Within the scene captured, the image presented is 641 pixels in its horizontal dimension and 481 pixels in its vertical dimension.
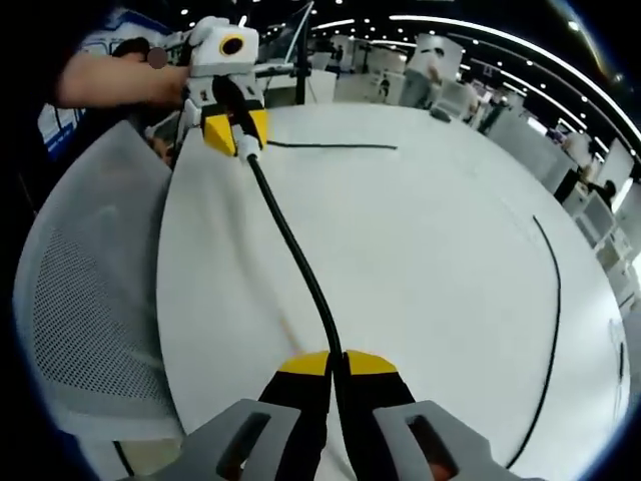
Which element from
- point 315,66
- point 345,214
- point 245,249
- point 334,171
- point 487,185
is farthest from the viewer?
point 315,66

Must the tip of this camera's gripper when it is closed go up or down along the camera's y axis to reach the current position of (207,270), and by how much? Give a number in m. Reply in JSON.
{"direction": "up", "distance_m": 0.040}

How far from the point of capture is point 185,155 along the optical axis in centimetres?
34.7

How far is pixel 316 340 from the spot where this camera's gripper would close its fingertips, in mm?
40

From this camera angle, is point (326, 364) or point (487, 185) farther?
point (487, 185)

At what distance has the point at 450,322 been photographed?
176 mm

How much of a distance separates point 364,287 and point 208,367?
15.8cm

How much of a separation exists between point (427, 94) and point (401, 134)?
338.8 centimetres

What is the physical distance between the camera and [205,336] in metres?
0.151

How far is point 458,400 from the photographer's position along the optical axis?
0.414ft

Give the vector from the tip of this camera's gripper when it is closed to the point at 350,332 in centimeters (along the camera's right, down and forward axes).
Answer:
(1.4, 0.8, 4.2)

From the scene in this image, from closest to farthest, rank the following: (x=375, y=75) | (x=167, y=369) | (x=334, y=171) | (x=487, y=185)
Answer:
1. (x=167, y=369)
2. (x=334, y=171)
3. (x=487, y=185)
4. (x=375, y=75)

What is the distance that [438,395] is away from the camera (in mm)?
132

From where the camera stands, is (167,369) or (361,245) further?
(361,245)

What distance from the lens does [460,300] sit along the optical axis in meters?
0.191

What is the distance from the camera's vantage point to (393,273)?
208mm

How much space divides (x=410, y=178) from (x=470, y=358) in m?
0.283

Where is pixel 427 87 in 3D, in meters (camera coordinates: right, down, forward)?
(1.597, -2.607, 2.415)

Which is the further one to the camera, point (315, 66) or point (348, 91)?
point (348, 91)

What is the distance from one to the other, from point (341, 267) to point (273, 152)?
0.856ft

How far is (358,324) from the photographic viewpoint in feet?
0.566

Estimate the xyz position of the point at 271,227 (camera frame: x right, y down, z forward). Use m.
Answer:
(-0.064, -0.023, 0.232)

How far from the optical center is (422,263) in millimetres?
218

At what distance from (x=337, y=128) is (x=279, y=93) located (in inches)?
78.17

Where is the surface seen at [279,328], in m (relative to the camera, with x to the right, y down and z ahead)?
(-0.040, 0.066, 0.165)

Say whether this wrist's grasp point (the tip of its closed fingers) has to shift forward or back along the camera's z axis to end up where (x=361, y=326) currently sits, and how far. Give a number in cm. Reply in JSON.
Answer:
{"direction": "forward", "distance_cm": 4.6}

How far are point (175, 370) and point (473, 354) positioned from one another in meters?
0.276
